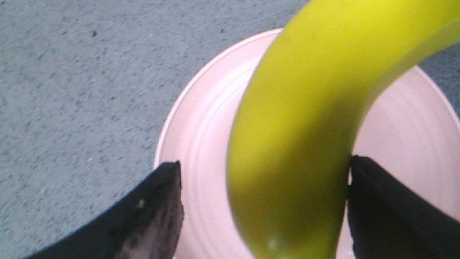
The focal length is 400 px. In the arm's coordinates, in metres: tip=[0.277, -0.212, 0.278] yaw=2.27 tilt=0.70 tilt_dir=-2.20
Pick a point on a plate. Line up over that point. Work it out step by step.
Plate: at (412, 131)
Going straight down, the gripper lands at: (260, 207)
Gap right in the picture ~ 0.073 m
Gap up in the picture ~ 0.055 m
Picture right, in the arm's axes = (cos(yaw), sin(yaw)) = (cos(2.27), sin(2.27)) = (-0.644, 0.765)
Picture up, in the arm's axes = (-sin(yaw), cos(yaw)) = (-0.765, -0.644)
Move = gap right * picture right + gap up * picture up = 0.073 * (-0.644, 0.765) + 0.055 * (-0.765, -0.644) = (-0.089, 0.020) m
New position = tip + move = (0.277, -0.212) + (-0.089, 0.020) = (0.188, -0.192) m
Distance to move = sqrt((-0.089)**2 + 0.020**2) = 0.091 m
Lined up before moving (within 0.02 m)? 0.091 >= 0.02, so no
